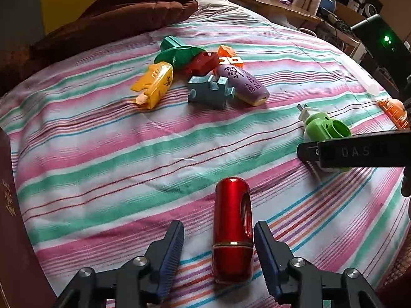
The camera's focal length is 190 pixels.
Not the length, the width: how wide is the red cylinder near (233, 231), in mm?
25 millimetres
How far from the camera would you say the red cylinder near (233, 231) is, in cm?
11.2 centimetres
